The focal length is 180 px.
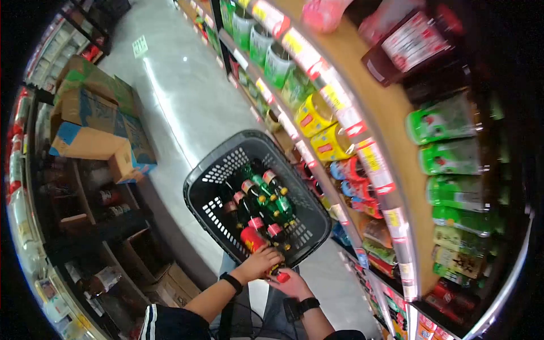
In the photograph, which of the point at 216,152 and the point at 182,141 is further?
the point at 182,141

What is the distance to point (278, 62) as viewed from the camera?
381mm

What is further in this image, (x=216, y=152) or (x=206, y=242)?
(x=206, y=242)

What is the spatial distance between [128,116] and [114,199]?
52.9 centimetres

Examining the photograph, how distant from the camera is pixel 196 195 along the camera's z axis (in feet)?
1.968

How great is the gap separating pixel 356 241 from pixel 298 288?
1.075 ft

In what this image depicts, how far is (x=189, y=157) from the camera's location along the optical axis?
1.011m

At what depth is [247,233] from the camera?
57.0 centimetres

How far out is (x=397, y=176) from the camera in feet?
0.819

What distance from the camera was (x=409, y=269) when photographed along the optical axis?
28.4cm

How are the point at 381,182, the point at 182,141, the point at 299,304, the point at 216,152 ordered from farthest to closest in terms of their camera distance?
the point at 182,141, the point at 216,152, the point at 299,304, the point at 381,182

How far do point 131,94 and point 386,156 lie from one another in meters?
1.403

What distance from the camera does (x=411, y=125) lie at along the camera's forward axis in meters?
0.242

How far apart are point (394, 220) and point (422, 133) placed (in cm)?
17.7

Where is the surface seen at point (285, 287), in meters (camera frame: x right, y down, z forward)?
(0.036, 0.333, 0.430)

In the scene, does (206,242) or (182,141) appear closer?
(206,242)

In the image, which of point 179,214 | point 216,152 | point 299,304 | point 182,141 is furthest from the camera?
point 182,141

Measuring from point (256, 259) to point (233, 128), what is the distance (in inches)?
30.61

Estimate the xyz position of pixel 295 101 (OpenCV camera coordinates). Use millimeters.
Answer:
(62, -207, 471)

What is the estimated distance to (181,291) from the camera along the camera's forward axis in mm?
707

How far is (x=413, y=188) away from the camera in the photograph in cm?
25.9

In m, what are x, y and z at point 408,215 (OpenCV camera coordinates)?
(0.259, 0.080, 0.254)

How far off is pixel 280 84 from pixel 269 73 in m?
0.048
